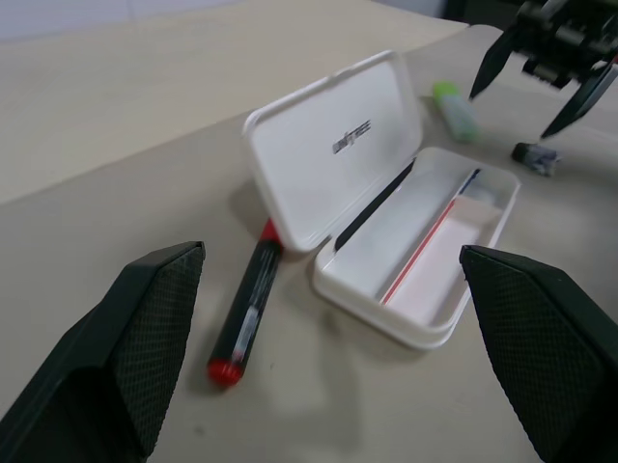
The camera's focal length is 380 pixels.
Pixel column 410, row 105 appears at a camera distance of 327 mm.
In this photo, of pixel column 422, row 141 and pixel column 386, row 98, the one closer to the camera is pixel column 386, row 98.
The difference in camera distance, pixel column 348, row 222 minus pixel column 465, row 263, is 153 mm.
